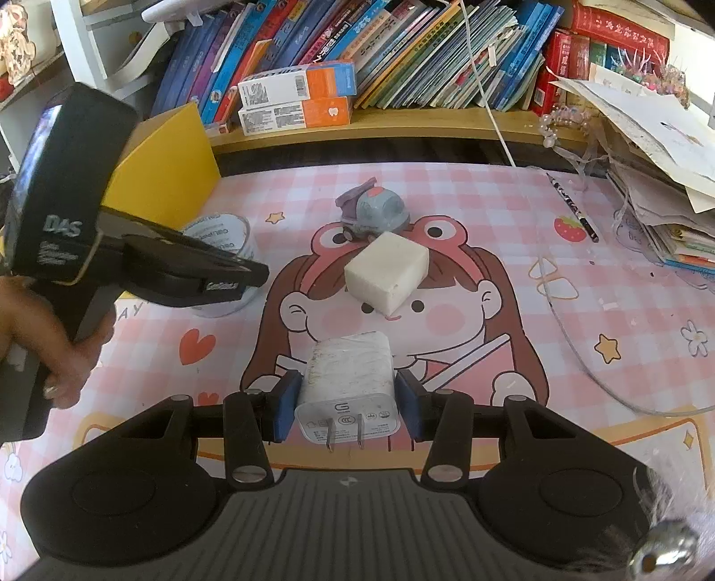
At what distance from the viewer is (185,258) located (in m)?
0.14

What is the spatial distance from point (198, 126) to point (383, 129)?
230 millimetres

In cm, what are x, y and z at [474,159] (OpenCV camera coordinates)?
(21.4, -22.9, 49.4)

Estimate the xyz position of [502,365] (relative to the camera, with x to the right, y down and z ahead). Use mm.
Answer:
(106, 46, 205)

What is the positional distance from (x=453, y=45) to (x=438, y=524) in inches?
18.84

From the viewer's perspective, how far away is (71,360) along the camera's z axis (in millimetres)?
119

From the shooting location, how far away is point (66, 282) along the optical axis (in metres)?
0.10

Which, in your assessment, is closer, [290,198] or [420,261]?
[420,261]

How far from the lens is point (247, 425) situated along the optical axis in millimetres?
76

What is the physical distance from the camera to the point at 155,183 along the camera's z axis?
0.921ft

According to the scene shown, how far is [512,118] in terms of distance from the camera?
0.38m

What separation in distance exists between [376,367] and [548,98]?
472 mm

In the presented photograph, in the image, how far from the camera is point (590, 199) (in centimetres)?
31.1

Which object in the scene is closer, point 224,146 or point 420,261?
point 420,261

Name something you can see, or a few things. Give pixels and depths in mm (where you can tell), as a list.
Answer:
- white charger plug [346,385]: 126 mm
- cream sponge block [386,273]: 232 mm
- pink checked mat [491,277]: 254 mm
- clear cable [585,367]
- tape roll [223,237]: 273 mm
- pencil [574,208]: 295 mm

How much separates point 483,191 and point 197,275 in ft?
1.02

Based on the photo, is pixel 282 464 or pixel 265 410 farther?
pixel 282 464

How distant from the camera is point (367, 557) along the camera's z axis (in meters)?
0.04
